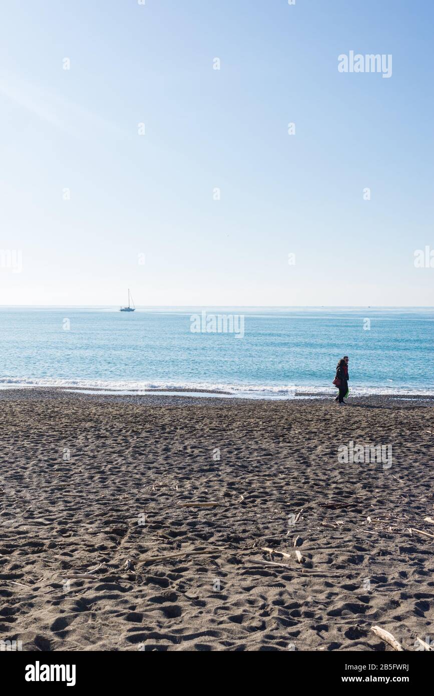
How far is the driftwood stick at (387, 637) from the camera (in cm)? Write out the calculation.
Opposite edges: (372, 626), (403, 650)
Real span ≈ 35.7 cm
Span in pixels = √((403 - 372)² + (650 - 626)²) = 39 px
Focal length ≈ 530 px
Depth = focal length × real span / span in pixels = 530 × 35.7 / 39 = 485.2 cm
